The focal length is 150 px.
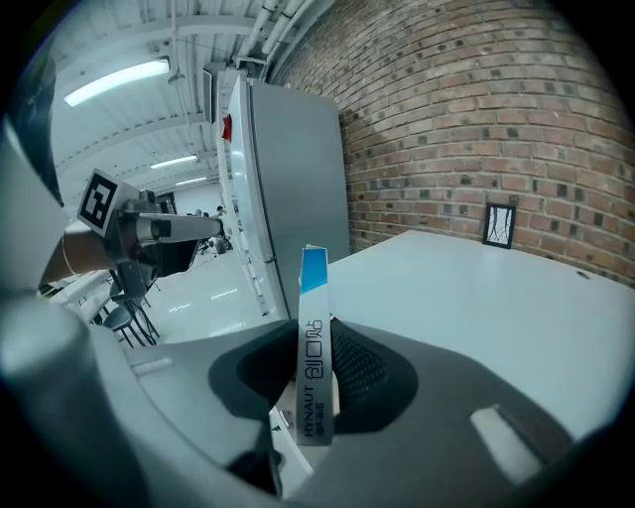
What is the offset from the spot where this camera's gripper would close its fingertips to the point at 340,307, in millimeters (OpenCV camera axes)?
(49, 50, 141)

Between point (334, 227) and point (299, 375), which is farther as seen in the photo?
point (334, 227)

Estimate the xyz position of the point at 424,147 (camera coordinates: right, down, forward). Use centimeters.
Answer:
(44.8, -42.0, 47.4)

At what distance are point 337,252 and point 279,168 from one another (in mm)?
563

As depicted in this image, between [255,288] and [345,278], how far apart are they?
107.2cm

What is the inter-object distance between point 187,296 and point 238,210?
1689 millimetres

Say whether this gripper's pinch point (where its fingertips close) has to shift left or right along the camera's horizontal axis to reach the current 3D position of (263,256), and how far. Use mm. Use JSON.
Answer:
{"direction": "left", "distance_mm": 227}

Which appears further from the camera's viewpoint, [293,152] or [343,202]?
[343,202]

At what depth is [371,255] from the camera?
443 millimetres

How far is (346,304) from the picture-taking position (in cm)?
25.2

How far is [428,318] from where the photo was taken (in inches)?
7.31

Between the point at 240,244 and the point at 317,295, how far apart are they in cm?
111.6

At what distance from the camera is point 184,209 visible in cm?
365.0

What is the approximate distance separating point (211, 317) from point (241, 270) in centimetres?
105.8

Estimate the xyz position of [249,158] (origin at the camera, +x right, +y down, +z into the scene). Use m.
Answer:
(-0.265, -0.354, 0.510)

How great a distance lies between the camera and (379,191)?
0.730m

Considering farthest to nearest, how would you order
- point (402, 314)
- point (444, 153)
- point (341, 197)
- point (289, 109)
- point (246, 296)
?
1. point (246, 296)
2. point (341, 197)
3. point (289, 109)
4. point (444, 153)
5. point (402, 314)

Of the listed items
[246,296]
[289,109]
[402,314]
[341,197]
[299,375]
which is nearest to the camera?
[299,375]

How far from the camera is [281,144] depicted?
0.570 meters

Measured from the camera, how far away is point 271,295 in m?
0.720

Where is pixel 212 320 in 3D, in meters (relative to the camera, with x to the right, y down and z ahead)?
(-1.004, 0.709, 1.191)

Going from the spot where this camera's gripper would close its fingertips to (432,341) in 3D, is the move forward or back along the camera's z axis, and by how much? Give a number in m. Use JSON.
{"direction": "forward", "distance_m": 0.042}

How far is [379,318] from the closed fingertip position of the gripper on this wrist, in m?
0.155

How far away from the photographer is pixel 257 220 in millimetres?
593

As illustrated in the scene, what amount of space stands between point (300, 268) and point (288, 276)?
0.243 feet

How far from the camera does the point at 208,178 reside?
3.827 metres

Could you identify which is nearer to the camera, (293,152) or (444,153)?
(444,153)
